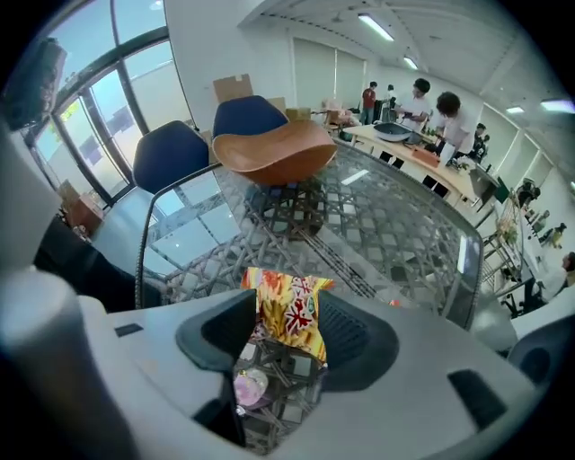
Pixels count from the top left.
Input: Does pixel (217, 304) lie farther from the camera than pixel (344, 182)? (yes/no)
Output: No.
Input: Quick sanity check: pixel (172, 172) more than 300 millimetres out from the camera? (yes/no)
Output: Yes.
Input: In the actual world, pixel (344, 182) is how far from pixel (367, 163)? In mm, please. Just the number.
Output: 138
